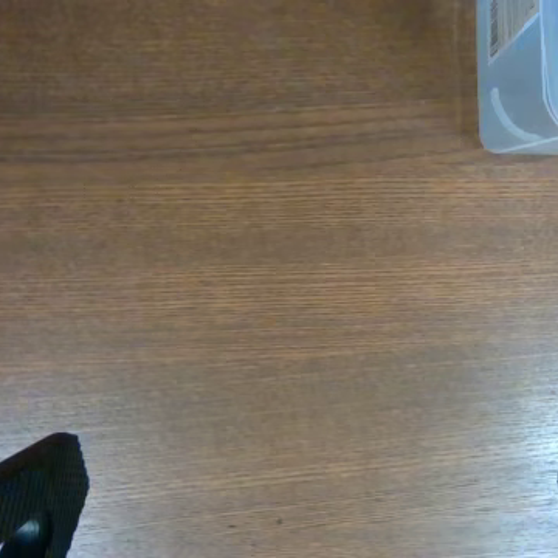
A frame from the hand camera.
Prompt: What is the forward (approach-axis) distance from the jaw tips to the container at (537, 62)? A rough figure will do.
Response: Around 14cm to go.

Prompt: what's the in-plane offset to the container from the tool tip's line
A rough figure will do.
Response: Needs 8cm right and 6cm up to point at the container.

